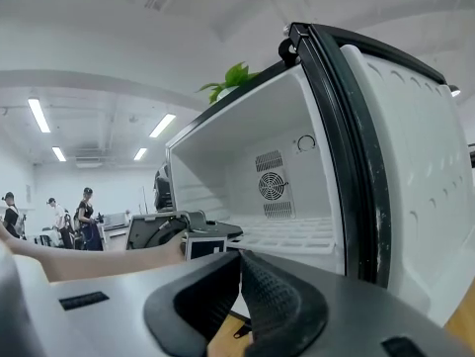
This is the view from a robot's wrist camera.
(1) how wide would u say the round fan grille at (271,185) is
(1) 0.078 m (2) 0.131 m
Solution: 1
